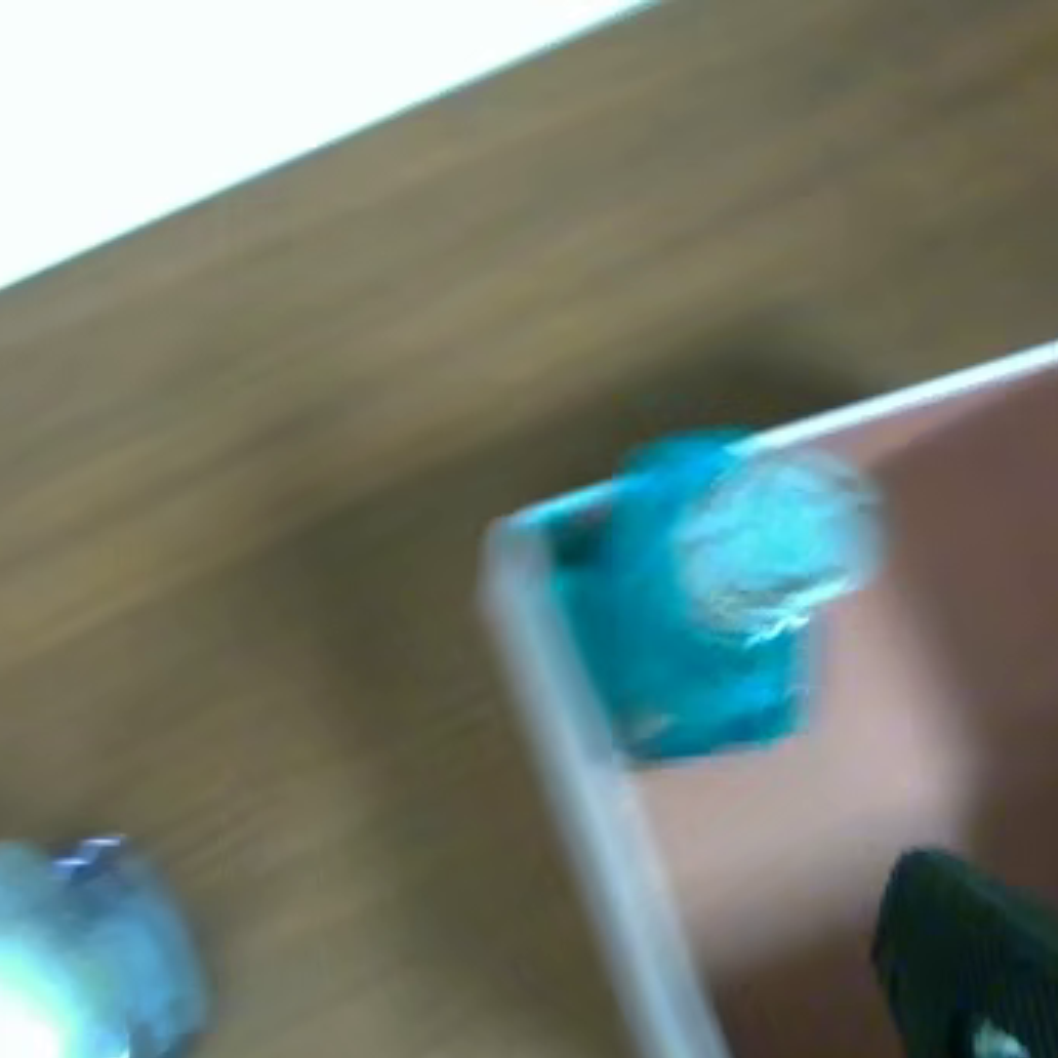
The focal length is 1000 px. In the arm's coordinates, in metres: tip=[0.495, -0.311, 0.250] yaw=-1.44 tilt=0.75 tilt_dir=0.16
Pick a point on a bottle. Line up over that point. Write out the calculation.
Bottle: at (699, 601)
Going straight down, the gripper lands at: (434, 870)
Gap right in the image ≈ 0.057 m
Gap up in the image ≈ 0.057 m
Image right, in the arm's axes = (cos(yaw), sin(yaw)) = (cos(-1.44), sin(-1.44)) = (0.130, -0.991)
Image up, in the arm's axes = (-sin(yaw), cos(yaw)) = (0.991, 0.130)
Move = gap right × image right + gap up × image up = 0.057 × (0.130, -0.991) + 0.057 × (0.991, 0.130) = (0.064, -0.049) m
Goal = tip + move = (0.495, -0.311) + (0.064, -0.049) = (0.559, -0.360) m
Distance to move = √(0.064² + (-0.049)²) = 0.081 m
Lined up to begin with (within 0.02 m)? 0.081 ≥ 0.02, so no
